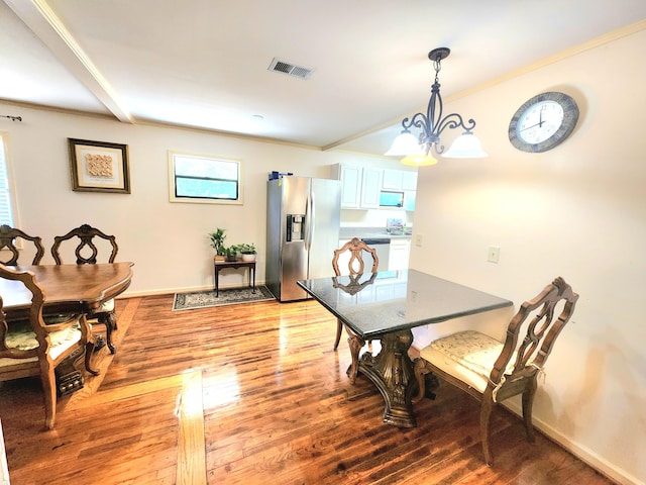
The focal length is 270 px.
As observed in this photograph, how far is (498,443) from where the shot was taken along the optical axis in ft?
5.54

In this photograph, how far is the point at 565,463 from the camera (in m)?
1.57

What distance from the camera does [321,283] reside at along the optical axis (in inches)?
86.4

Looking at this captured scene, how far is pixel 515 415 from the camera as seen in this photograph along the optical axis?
1912 millimetres

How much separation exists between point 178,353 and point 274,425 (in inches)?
50.0

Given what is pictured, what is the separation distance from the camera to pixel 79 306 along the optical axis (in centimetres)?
168

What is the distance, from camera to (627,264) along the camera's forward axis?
56.1 inches

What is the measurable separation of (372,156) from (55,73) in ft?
13.9

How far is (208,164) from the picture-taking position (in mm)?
3982

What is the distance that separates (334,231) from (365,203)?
3.52 feet

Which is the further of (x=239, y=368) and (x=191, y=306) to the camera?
(x=191, y=306)

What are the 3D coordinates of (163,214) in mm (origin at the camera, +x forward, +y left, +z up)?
(3775, 2255, 391)

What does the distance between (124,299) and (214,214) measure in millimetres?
1651

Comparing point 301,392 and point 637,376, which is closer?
point 637,376

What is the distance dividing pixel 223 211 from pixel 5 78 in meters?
2.36

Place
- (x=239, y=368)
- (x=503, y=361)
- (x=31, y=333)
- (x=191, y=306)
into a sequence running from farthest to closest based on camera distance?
1. (x=191, y=306)
2. (x=239, y=368)
3. (x=31, y=333)
4. (x=503, y=361)

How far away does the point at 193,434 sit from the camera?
163 cm

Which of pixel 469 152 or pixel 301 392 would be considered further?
pixel 301 392

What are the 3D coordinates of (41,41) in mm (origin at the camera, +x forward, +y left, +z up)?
(1749, 1836, 1309)

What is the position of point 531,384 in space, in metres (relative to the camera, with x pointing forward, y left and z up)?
(1.65, -1.28, -0.87)

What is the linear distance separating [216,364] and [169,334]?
813mm

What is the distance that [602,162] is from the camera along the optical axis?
1501 mm

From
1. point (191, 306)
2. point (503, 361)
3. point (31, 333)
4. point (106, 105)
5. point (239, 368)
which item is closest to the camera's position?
point (503, 361)
